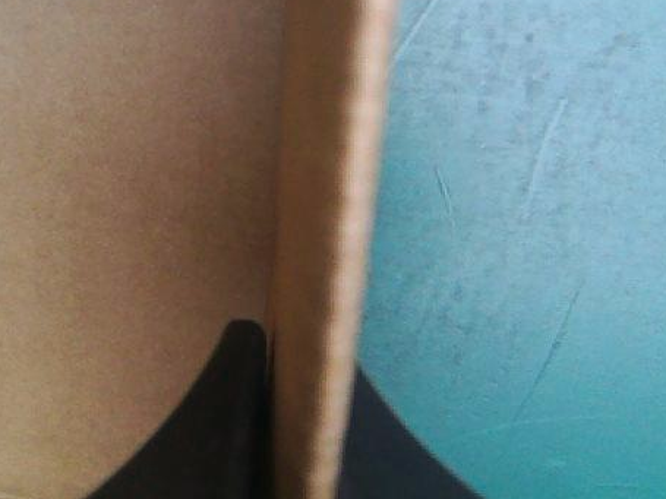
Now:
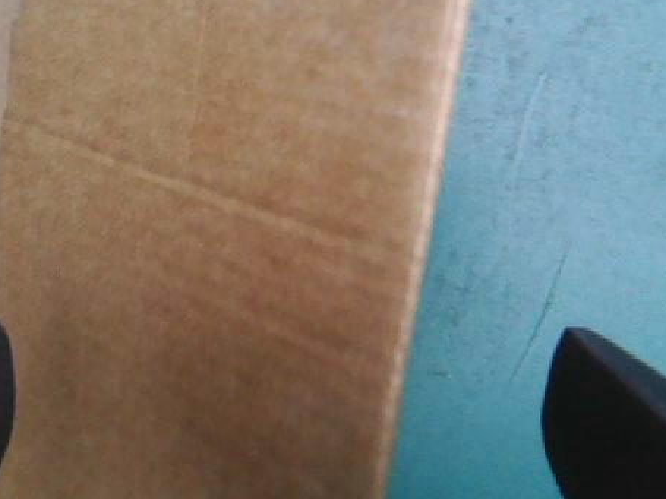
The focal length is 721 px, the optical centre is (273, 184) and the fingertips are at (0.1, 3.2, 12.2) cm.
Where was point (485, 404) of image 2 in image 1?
[488, 443]
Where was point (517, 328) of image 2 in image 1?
[523, 367]
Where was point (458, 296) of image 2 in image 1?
[462, 335]
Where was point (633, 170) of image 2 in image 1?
[656, 204]
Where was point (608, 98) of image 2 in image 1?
[634, 126]
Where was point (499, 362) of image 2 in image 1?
[503, 401]
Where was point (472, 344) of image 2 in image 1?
[473, 384]
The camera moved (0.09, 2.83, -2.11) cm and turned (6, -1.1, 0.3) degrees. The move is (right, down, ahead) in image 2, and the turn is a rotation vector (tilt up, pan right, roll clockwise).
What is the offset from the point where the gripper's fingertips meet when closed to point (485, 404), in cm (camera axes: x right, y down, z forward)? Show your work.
Same point in image 1: (488, 443)
Lens distortion: small
With the camera's turn undone = (488, 443) rotated by (-6, 1.1, -0.3) degrees = (515, 533)
Shift in y = 533 − 404 = 129 px
Pixels from centre = 533 − 184 = 349 px
Depth = (focal length × move down − pixels from centre × move ahead) ÷ shift = (721 × 2.83 − 349 × (-2.11)) ÷ 129 = (2040.43 − (-736.39)) ÷ 129 = 2776.82 ÷ 129 = 21.5 cm
Right of the camera = (x − centre x) × depth ÷ focal length = (485 − 273) × 21.5 ÷ 721 = 6.3 cm
Down from the camera = (y − centre y) × depth ÷ focal length = (404 − 184) × 21.5 ÷ 721 = 6.6 cm
From the fingertips = (right, down, depth) − fingertips = (6.3, 6.6, 21.5) − (0.1, 3.2, 12.2) = (6.2, 3.4, 9.3) cm
Between the fingers? no
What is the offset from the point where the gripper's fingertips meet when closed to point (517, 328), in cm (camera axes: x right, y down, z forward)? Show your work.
Same point in image 1: (523, 367)
Lens distortion: small
With the camera's turn undone = (523, 367) rotated by (-6, 1.1, -0.3) degrees = (548, 450)
Shift in y = 450 − 328 = 122 px
Pixels from centre = 450 − 184 = 266 px
Depth = (focal length × move down − pixels from centre × move ahead) ÷ shift = (721 × 2.83 − 266 × (-2.11)) ÷ 122 = (2040.43 − (-561.26)) ÷ 122 = 2601.69 ÷ 122 = 21.3 cm
Right of the camera = (x − centre x) × depth ÷ focal length = (517 − 273) × 21.3 ÷ 721 = 7.2 cm
Down from the camera = (y − centre y) × depth ÷ focal length = (328 − 184) × 21.3 ÷ 721 = 4.3 cm
From the fingertips = (right, down, depth) − fingertips = (7.2, 4.3, 21.3) − (0.1, 3.2, 12.2) = (7.1, 1.1, 9.1) cm
Between the fingers? no
